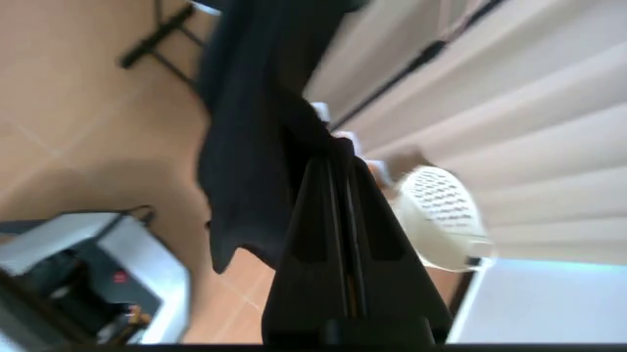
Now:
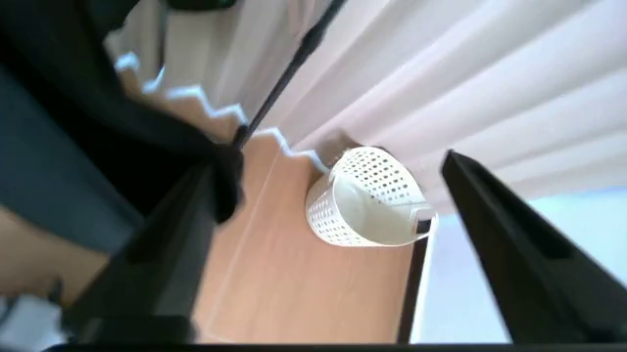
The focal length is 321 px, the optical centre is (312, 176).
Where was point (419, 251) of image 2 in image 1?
[463, 287]
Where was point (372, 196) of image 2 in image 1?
[428, 218]
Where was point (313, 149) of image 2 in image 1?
[383, 160]
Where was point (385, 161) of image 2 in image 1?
[452, 187]
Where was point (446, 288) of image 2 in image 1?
[484, 329]
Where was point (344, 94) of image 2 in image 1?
[432, 113]
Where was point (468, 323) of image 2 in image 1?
out of view
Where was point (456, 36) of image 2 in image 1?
[565, 78]
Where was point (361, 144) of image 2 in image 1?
[433, 164]
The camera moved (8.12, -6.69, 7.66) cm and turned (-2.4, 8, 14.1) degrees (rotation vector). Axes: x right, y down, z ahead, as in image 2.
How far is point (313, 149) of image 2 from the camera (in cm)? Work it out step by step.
Match in image 1: (383, 160)
Lens distortion: small
Corrected for the turn = (383, 160) rotated by (2.4, -8, -14.1) degrees = (330, 136)
Shift in x = 330 - 313 = 17 px
Pixels from centre = 330 - 312 = 18 px
Depth = (focal length · move right - pixels from centre · move ahead) / shift = (321 · 8.12 - 18 · 7.66) / 17 = (2606.52 - 137.88) / 17 = 2468.64 / 17 = 145.2 cm
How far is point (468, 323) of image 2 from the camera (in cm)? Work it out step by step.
Match in image 1: out of view, so can't triangulate
Depth by eye ≈ 119.1 cm
